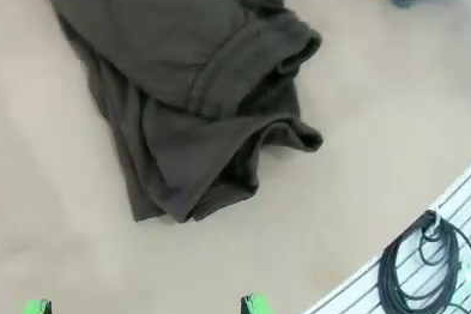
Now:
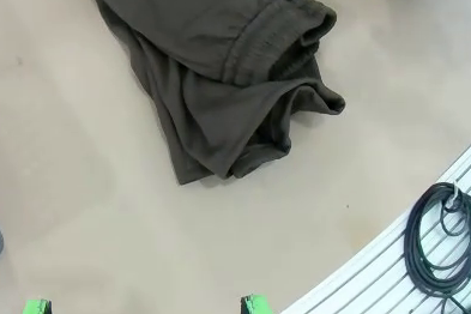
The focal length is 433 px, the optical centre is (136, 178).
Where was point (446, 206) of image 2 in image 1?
[426, 235]
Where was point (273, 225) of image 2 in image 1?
[237, 267]
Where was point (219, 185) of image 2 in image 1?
[179, 224]
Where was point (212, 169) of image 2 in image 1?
[170, 212]
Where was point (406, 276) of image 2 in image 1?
[379, 306]
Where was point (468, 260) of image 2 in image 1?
[444, 290]
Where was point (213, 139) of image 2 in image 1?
[172, 181]
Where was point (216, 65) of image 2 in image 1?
[180, 94]
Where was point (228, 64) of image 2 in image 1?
[194, 93]
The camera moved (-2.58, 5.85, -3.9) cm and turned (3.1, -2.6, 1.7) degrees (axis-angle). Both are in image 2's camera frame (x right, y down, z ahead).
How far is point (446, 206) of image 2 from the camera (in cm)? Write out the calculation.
In image 1: (426, 235)
Lens distortion: too large to triangulate
Estimated depth ≈ 58.7 cm
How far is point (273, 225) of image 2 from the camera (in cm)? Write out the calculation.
In image 1: (237, 267)
Lens distortion: too large to triangulate
Estimated depth ≈ 46.2 cm
